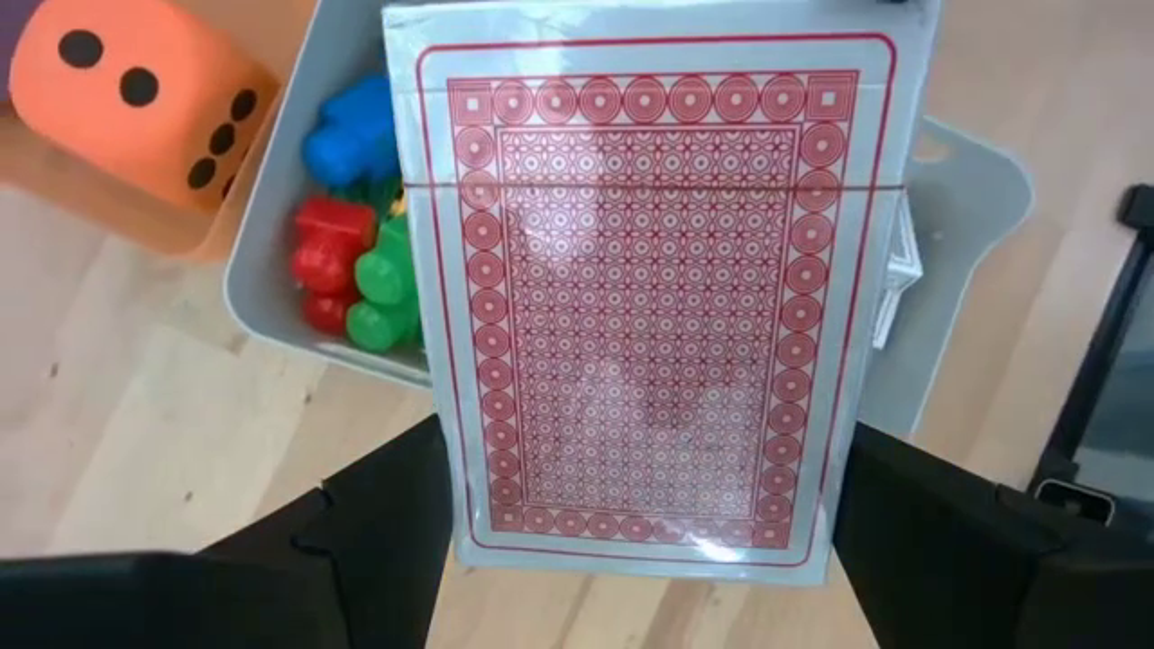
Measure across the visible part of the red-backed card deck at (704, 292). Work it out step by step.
Actual span ≈ 6.4 cm
Endpoints: (419, 292), (877, 292)
Apparent span = 877 - 419 = 458 px
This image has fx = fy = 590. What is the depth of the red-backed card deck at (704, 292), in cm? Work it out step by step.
Distance = focal length · actual span / apparent span = 590 · 6.4 / 458 = 8.2 cm
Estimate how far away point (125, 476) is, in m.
0.32
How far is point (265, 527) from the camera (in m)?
0.07
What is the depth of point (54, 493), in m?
0.32
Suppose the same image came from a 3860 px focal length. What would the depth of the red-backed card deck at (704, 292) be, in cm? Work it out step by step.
Distance = focal length · actual span / apparent span = 3860 · 6.4 / 458 = 53.9 cm
